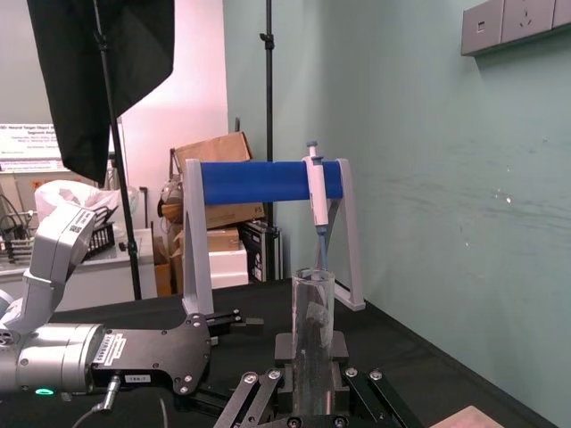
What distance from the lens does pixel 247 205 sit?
182.3cm

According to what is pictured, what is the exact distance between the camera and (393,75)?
95.8 cm

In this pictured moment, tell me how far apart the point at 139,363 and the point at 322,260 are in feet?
1.312

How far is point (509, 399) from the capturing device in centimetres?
42.4

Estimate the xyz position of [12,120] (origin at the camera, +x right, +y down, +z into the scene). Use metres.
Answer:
(-1.750, -0.626, 2.199)

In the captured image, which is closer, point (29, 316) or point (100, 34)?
point (29, 316)

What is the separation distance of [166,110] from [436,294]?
2160 millimetres

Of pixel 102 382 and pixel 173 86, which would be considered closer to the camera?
pixel 102 382

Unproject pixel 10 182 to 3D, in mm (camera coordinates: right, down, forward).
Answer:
(-1164, -156, 1452)

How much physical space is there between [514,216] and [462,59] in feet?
1.170

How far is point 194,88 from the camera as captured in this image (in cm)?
243.8

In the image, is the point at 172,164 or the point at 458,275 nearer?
the point at 458,275

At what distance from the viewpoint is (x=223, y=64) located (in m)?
2.473

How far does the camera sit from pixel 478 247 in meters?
0.765

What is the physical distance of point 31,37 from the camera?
7.068 ft

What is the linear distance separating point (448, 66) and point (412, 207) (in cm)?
34.8

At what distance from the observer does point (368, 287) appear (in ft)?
3.805
